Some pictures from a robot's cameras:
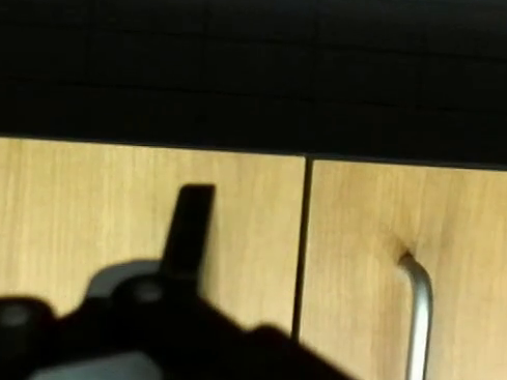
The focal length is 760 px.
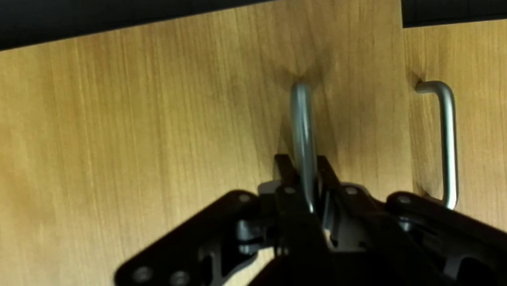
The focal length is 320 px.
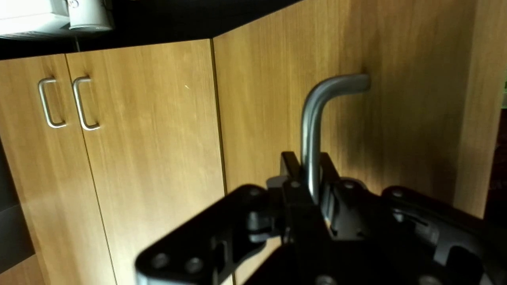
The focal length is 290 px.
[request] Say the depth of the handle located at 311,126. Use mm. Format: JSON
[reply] {"result_mm": 148}
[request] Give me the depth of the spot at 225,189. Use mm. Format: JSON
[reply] {"result_mm": 506}
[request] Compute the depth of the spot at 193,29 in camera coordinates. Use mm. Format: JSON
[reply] {"result_mm": 838}
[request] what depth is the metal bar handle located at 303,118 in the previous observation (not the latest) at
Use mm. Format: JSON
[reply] {"result_mm": 157}
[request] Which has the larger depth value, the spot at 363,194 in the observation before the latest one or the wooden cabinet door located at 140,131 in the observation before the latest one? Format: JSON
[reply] {"result": "wooden cabinet door located at 140,131 in the observation before the latest one"}
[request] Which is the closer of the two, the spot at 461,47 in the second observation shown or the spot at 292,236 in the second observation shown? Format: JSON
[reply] {"result": "spot at 292,236 in the second observation shown"}
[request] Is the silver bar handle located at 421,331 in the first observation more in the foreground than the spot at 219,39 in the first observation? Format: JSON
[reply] {"result": true}
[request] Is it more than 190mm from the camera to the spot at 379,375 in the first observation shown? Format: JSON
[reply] {"result": true}
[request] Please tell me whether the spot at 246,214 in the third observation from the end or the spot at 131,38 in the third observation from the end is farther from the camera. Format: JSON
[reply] {"result": "spot at 131,38 in the third observation from the end"}
